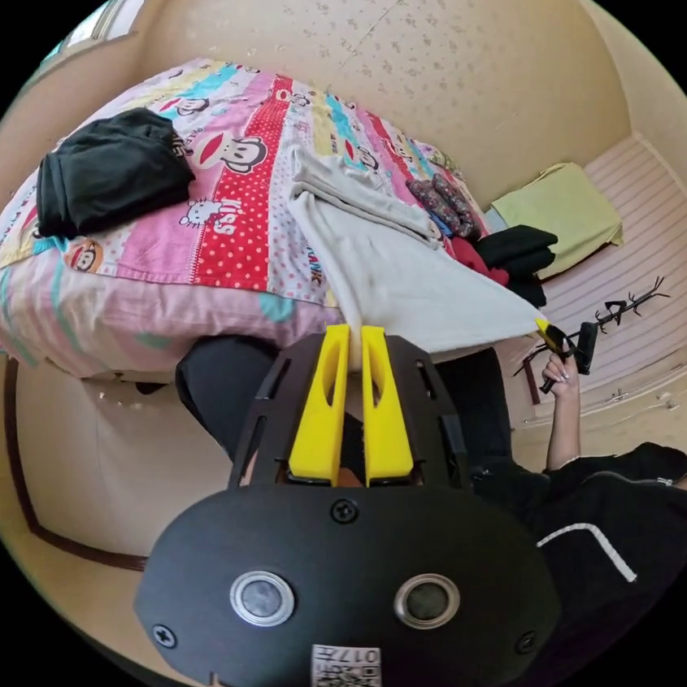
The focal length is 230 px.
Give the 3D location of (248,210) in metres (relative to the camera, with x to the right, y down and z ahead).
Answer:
(-0.171, -0.232, 0.346)

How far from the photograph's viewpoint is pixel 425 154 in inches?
43.54

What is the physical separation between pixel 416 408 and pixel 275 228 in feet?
1.219

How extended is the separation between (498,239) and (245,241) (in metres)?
0.882

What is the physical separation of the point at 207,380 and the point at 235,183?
0.365m

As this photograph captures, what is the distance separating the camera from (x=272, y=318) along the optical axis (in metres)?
0.327

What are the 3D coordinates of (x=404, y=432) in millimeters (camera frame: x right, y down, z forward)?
(20, 30, 73)

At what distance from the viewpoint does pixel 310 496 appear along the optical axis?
0.051 m

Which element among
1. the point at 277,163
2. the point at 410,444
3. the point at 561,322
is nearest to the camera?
the point at 410,444

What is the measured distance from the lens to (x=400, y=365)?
3.82 inches

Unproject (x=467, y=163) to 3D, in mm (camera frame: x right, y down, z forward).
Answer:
(971, -1432, 1313)

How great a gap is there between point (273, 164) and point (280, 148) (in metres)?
0.100

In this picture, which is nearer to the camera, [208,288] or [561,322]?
[208,288]

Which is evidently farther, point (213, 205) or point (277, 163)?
point (277, 163)

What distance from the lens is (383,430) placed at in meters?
0.073

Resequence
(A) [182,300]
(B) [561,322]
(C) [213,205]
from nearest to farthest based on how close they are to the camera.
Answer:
1. (A) [182,300]
2. (C) [213,205]
3. (B) [561,322]

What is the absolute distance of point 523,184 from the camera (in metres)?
1.405

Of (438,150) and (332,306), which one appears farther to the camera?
(438,150)

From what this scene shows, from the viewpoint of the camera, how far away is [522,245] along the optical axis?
60.9 centimetres

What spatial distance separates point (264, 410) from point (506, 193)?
101.07 inches

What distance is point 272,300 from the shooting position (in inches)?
12.72

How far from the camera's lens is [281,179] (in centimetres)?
41.4

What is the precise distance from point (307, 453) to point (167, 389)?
0.950 meters
